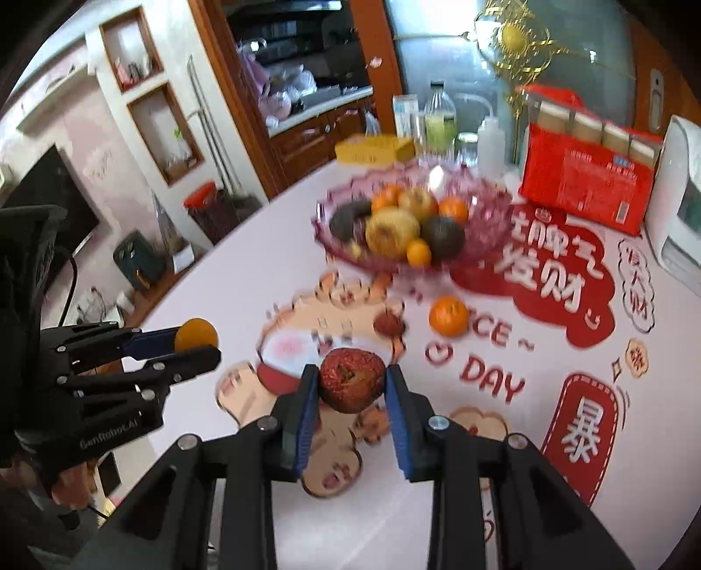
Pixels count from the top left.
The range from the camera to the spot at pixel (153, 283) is 119.1 cm.
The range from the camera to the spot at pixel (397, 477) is 20.6 cm.
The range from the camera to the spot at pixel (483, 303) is 30.0 cm.
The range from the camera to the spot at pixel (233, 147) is 118.3 cm.
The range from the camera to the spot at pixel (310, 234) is 45.9 cm.
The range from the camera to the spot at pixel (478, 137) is 44.4 cm.
